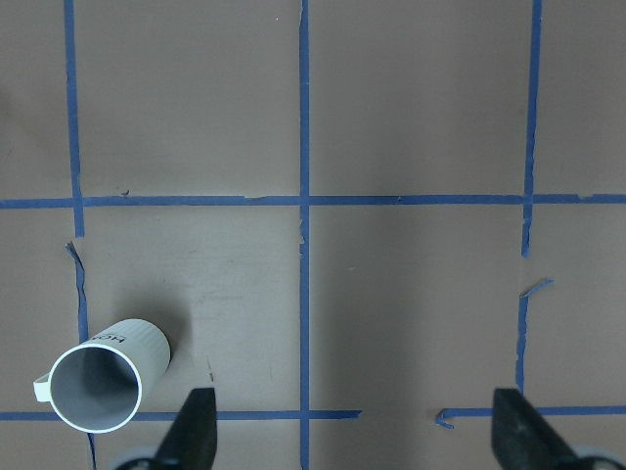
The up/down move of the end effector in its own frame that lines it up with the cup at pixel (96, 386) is 12 cm down.
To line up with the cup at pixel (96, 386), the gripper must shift left.
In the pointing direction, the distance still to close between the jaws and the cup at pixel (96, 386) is 28 cm.
